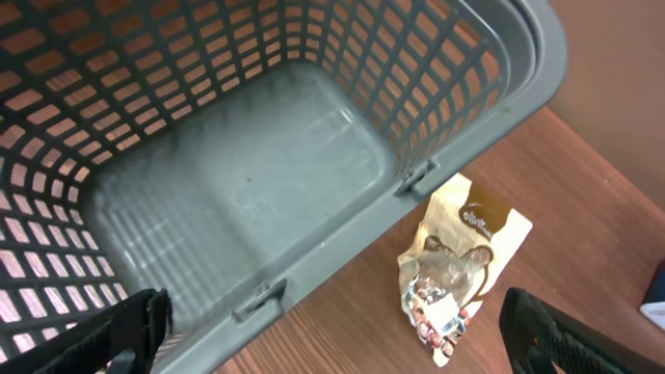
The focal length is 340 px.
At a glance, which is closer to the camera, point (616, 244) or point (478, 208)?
point (478, 208)

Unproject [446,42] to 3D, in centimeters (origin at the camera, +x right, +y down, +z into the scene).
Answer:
(10.2, -13.1, 30.1)

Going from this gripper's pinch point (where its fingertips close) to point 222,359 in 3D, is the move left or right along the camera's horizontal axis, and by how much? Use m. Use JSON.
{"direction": "left", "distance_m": 0.047}

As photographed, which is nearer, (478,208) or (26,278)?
(26,278)

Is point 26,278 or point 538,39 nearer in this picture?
point 538,39

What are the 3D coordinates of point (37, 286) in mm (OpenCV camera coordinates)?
(-228, 76, 258)

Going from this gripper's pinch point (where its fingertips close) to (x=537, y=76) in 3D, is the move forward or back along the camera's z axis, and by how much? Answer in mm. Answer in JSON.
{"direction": "forward", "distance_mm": 116}

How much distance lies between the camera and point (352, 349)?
16.08 inches

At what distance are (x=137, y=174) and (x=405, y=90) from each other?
0.34 meters

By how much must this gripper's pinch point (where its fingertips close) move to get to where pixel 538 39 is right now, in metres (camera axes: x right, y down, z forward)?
(0.138, -0.132, 0.127)

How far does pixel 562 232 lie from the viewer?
48.9cm

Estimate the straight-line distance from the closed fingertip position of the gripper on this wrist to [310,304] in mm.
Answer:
344

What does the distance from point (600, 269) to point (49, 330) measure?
0.64 meters

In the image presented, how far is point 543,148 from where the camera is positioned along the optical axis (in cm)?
53.1

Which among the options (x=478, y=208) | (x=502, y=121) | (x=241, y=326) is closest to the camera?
(x=241, y=326)

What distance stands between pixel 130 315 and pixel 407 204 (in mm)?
138

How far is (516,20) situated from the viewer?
23.5cm

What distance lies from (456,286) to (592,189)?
29.1 centimetres

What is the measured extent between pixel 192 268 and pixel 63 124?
200 millimetres

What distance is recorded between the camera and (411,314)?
15.80 inches

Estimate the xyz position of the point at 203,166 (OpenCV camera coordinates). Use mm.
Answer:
(-166, -27, 430)

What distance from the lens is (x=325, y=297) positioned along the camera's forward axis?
42.4 cm

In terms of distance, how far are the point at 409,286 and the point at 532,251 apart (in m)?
0.21

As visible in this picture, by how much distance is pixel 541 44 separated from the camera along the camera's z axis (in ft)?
0.72

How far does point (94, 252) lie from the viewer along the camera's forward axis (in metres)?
0.36

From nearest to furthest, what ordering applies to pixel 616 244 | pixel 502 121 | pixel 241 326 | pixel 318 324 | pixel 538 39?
pixel 241 326
pixel 502 121
pixel 538 39
pixel 318 324
pixel 616 244

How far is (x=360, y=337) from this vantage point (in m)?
0.41
